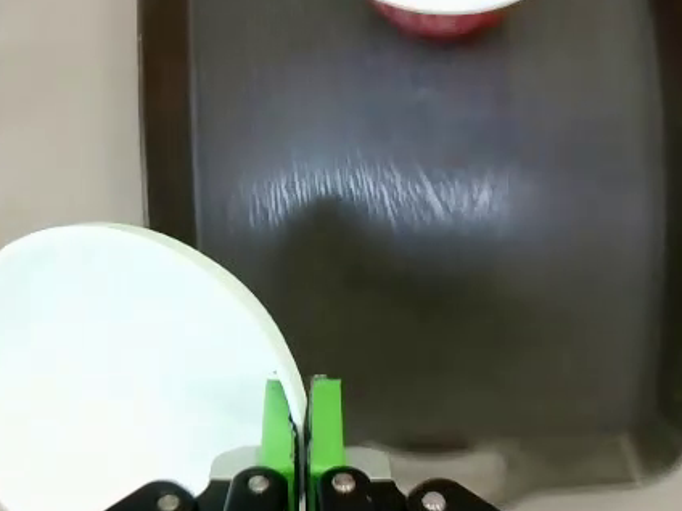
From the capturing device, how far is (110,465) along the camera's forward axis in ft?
0.561

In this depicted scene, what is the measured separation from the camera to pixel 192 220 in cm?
30.9

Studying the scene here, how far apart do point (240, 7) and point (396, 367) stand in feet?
0.686

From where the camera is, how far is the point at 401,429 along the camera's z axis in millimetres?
305

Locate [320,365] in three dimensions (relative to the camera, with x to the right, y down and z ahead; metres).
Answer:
(-0.010, 0.059, 0.308)

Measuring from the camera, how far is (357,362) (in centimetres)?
30.5

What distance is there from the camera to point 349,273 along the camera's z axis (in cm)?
30.0

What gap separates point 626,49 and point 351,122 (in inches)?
5.90

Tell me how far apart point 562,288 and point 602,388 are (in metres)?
0.060

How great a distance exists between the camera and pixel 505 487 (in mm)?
277

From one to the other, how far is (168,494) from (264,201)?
0.714 ft

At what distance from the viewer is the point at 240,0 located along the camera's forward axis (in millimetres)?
291

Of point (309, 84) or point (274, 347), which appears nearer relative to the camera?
point (274, 347)

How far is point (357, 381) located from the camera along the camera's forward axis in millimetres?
306

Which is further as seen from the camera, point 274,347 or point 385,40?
point 385,40

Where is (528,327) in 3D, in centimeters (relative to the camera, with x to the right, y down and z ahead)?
(9.6, 3.6, 28.8)

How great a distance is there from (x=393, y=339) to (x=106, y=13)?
249mm

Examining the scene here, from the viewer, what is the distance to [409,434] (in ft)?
1.001

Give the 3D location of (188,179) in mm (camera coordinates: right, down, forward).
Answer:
(-82, -41, 306)

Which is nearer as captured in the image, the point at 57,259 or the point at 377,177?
the point at 57,259

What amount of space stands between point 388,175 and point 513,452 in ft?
0.528
